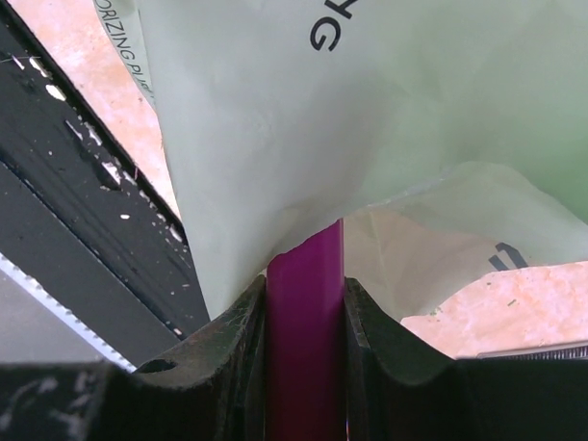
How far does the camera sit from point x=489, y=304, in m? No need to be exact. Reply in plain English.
From the viewpoint of this photo, point x=489, y=304 is 0.42 metres away.
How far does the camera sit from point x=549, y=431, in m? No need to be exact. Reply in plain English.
From the viewpoint of this photo, point x=549, y=431 is 0.03 metres away.
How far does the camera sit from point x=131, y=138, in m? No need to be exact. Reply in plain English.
From the viewpoint of this photo, point x=131, y=138 is 0.30 metres away.
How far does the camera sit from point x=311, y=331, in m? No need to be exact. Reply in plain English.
From the viewpoint of this photo, point x=311, y=331 is 0.11 metres away.
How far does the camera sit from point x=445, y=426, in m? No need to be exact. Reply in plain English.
From the viewpoint of this photo, point x=445, y=426 is 0.04 metres away.
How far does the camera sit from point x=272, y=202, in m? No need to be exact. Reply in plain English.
From the viewpoint of this photo, point x=272, y=202 is 0.11 metres away.
